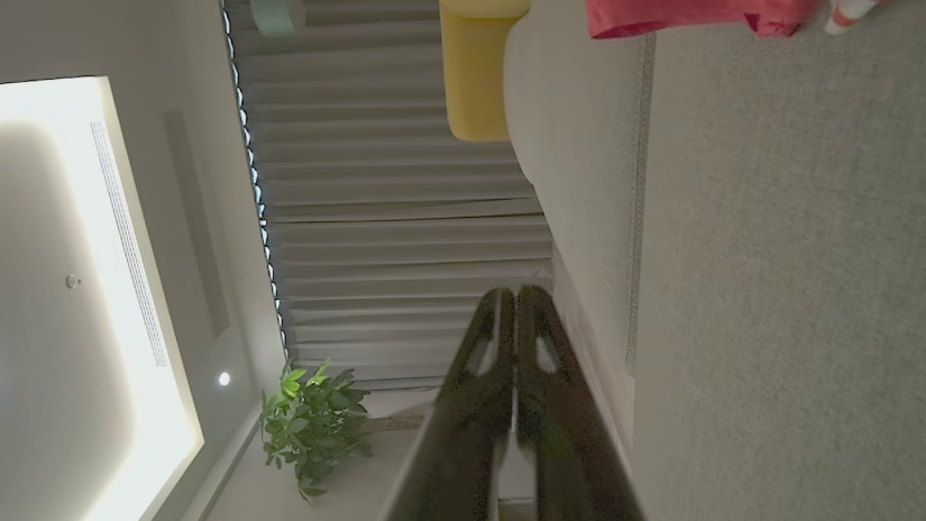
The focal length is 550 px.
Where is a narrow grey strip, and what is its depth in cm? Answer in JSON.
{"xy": [98, 127], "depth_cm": 269.9}
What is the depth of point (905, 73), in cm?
13.9
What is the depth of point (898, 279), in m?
0.144
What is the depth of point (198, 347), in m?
3.488
